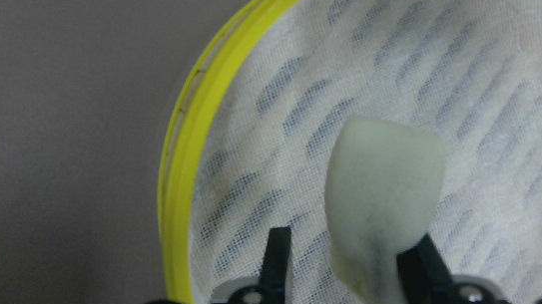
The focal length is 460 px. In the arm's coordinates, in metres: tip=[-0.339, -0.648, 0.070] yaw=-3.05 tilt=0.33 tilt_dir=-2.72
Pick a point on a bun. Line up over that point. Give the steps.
Bun: at (384, 187)
Going straight down, the gripper lands at: (347, 254)
Error right in the picture ≈ 0.009 m
Error up in the picture ≈ 0.024 m
Picture right, in the arm's axes = (cos(yaw), sin(yaw)) = (cos(-3.05), sin(-3.05)) = (-0.996, -0.091)
Picture up, in the arm's axes = (-sin(yaw), cos(yaw)) = (0.091, -0.996)
Move = error right × picture right + error up × picture up = 0.009 × (-0.996, -0.091) + 0.024 × (0.091, -0.996) = (-0.007, -0.025) m
Goal = tip + move = (-0.339, -0.648) + (-0.007, -0.025) = (-0.346, -0.673) m
Distance to move = √((-0.007)² + (-0.025)²) = 0.026 m
Lined up before moving (within 0.02 m)? 0.026 ≥ 0.02, so no
